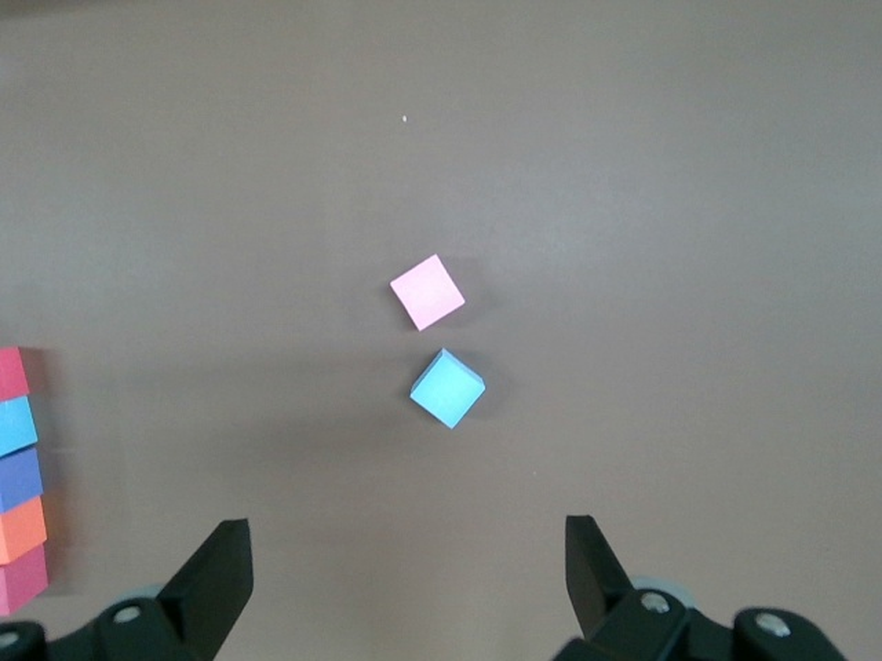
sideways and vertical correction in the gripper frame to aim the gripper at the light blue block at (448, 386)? It's 19 mm right and 48 mm down in the gripper's frame.
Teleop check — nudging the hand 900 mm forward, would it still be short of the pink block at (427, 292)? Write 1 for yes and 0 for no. 0
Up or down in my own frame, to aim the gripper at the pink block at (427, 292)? In gripper coordinates, pointing straight at the pink block at (427, 292) requires the gripper to move up.
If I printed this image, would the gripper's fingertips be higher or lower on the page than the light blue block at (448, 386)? The gripper's fingertips are lower in the image.
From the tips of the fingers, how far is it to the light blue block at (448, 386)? Around 425 mm, I'd say.
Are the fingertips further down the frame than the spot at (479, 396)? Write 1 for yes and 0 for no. 1.
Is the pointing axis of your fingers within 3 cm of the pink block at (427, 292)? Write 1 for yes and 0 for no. 0
